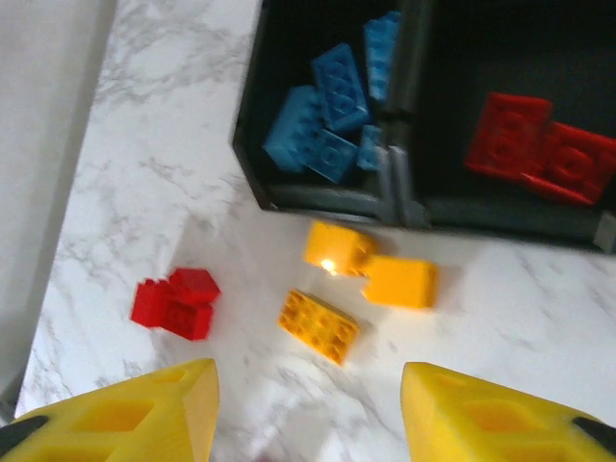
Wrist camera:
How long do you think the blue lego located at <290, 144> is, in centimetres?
6.7cm
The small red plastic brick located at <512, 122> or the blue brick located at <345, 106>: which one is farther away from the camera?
The blue brick
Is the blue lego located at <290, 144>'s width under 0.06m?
Yes
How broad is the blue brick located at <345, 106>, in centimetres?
3.2cm
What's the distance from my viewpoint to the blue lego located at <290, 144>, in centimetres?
29.1cm
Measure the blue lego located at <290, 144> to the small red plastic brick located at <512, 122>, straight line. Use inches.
6.0in
